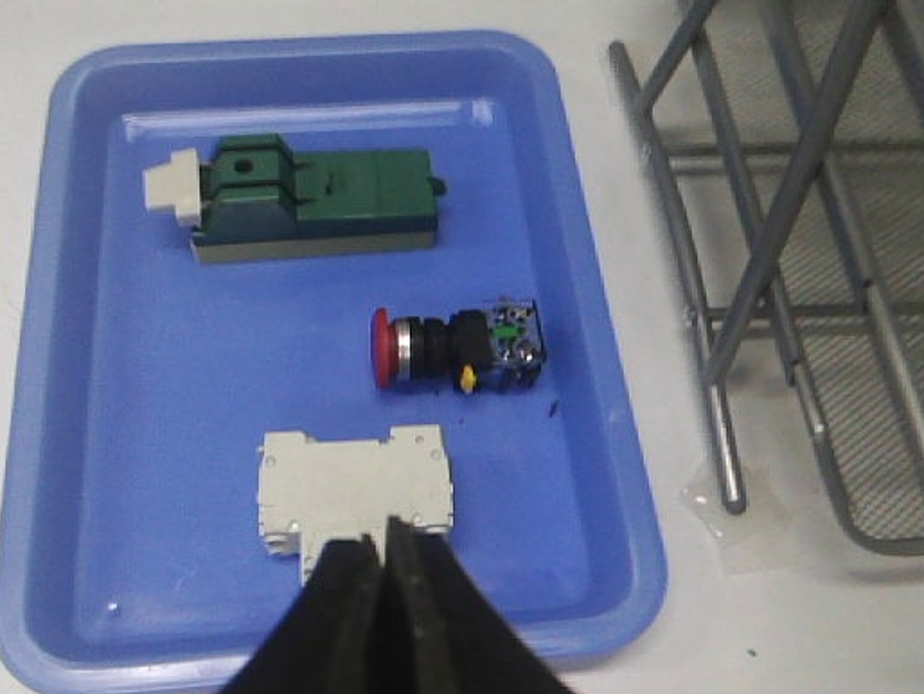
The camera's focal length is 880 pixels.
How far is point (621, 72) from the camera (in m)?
0.500
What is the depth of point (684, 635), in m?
0.371
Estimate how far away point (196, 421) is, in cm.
40.8
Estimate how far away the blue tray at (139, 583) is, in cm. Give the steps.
True span ≈ 26.5 cm
Edge pixels: (16, 379), (611, 331)
Apparent span = √((611 - 16)² + (379 - 331)²) = 597 px
Distance from the camera = focal length · true span / apparent span = 880 · 26.5 / 597 = 39.1 cm
